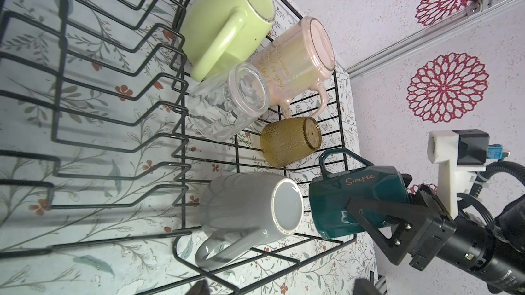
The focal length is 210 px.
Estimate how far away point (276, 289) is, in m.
0.344
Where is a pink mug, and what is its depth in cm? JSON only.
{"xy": [295, 63], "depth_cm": 29.2}
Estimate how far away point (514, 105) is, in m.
0.573
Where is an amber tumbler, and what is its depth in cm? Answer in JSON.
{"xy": [291, 138], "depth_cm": 32.9}
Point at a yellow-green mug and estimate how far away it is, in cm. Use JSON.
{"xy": [228, 22], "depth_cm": 21.4}
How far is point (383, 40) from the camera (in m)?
0.722
